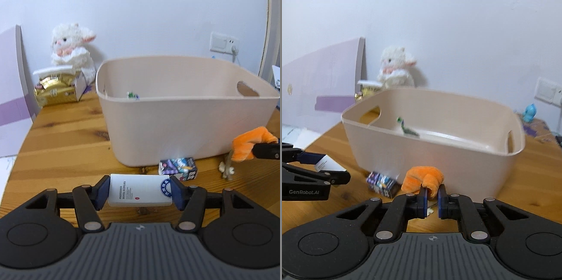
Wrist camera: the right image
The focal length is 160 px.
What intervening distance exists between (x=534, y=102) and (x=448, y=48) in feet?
1.342

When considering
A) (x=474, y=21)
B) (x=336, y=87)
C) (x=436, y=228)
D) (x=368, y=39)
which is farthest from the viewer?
(x=336, y=87)

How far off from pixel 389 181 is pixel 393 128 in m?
0.192

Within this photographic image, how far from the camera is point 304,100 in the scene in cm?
84.8

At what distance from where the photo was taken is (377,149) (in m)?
0.228

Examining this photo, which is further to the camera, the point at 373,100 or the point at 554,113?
the point at 554,113

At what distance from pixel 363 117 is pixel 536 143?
1.823 ft

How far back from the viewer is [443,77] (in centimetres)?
62.2

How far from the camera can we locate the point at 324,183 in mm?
145

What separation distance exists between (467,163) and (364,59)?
0.746 metres

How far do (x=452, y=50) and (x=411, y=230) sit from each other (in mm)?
606

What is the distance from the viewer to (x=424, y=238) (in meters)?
0.053

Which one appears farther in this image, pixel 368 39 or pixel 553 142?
pixel 368 39

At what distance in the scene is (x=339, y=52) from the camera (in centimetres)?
64.8

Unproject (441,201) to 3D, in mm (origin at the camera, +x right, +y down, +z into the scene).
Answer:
(12, 39, 97)

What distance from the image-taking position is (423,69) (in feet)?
2.080

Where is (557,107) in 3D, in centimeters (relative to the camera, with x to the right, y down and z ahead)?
(56.4, -15.1, 48.9)

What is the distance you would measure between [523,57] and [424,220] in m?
0.627

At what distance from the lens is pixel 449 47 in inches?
21.63

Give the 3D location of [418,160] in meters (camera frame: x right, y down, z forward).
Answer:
(-0.005, 0.026, 0.206)

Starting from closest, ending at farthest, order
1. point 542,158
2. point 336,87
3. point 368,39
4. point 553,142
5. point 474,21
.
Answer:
point 542,158 < point 553,142 < point 474,21 < point 368,39 < point 336,87

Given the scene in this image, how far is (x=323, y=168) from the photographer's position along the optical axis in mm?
211
